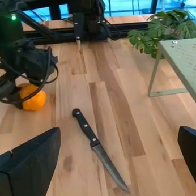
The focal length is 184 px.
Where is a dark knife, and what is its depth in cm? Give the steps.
Location: (97, 147)
Opposite edges: (73, 109), (124, 190)
Apparent span = √((124 - 73)² + (190 - 109)²) = 96 px
Real span ≈ 20.0 cm
Distance from the camera = focal length × real span / apparent span = 184 × 20.0 / 96 = 38.3 cm
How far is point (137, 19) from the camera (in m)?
0.77
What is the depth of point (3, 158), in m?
0.07
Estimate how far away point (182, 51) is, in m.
0.34
